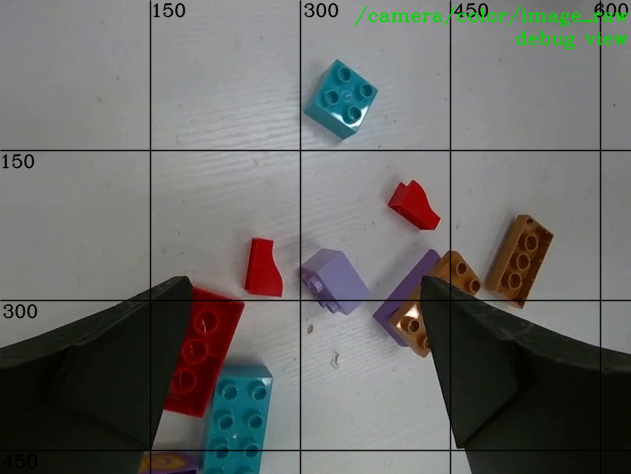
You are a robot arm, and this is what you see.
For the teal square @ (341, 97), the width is 3 cm.
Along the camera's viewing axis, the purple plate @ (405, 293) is 25 cm out.
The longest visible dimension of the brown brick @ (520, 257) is 6 cm.
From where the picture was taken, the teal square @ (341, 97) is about 22 cm away.
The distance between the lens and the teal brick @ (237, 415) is 21 cm.
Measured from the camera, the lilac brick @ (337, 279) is 21 cm away.
